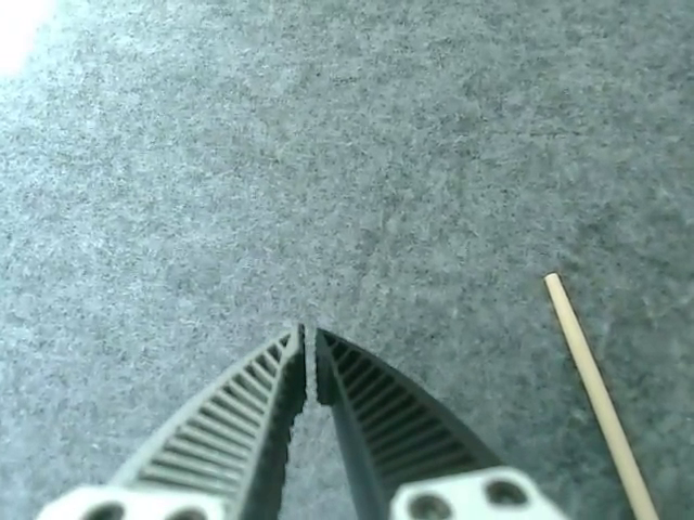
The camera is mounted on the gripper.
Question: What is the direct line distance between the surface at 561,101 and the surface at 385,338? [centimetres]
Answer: Just about 12.0 centimetres.

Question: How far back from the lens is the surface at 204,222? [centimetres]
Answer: About 19.5 centimetres from the camera.

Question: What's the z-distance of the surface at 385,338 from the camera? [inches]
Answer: 6.9 inches.

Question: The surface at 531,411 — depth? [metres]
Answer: 0.164 metres or so.

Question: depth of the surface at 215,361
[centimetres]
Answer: About 17.8 centimetres from the camera.

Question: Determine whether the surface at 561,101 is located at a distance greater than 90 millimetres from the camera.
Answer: yes

